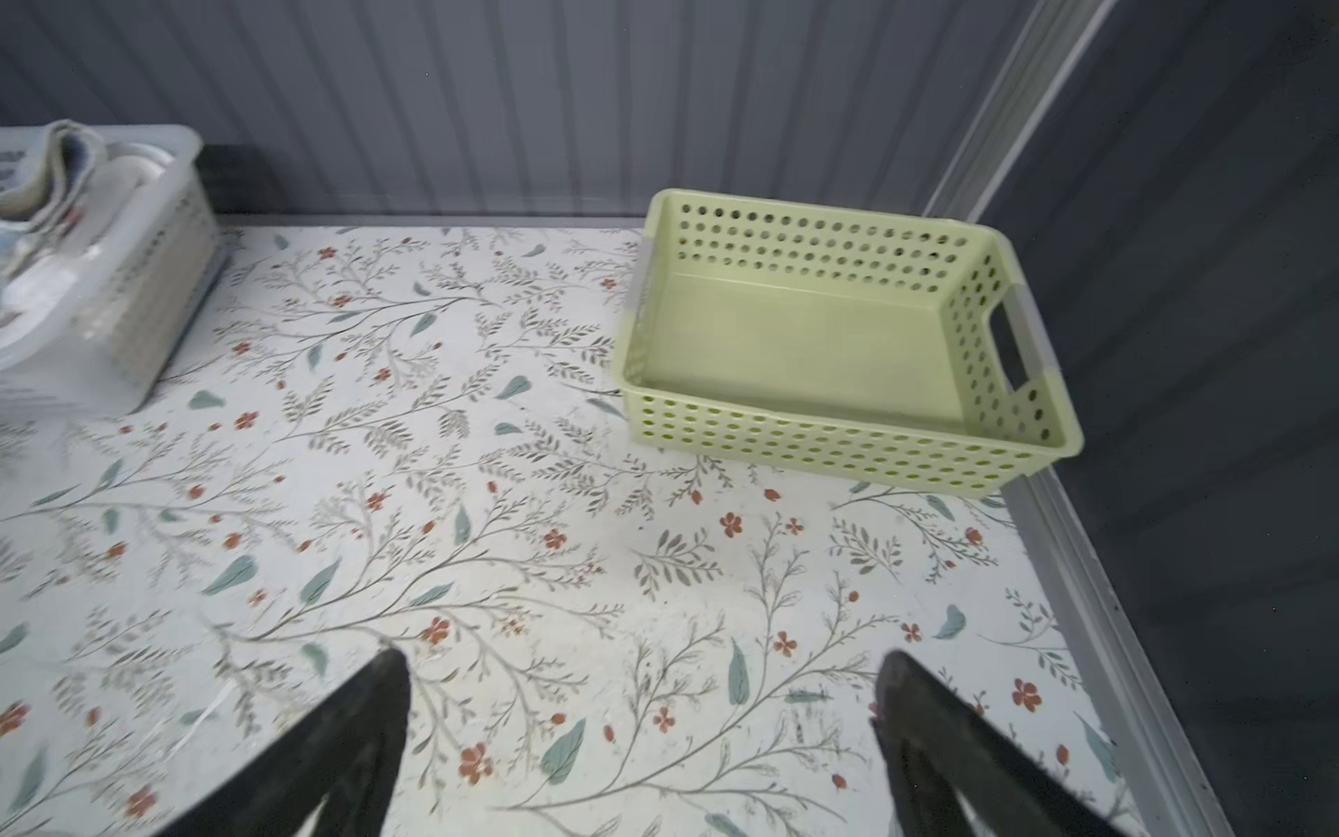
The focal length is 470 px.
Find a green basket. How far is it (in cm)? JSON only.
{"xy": [841, 342], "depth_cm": 43.0}
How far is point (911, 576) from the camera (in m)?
0.324
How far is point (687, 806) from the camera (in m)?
0.258
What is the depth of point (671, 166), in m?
0.511
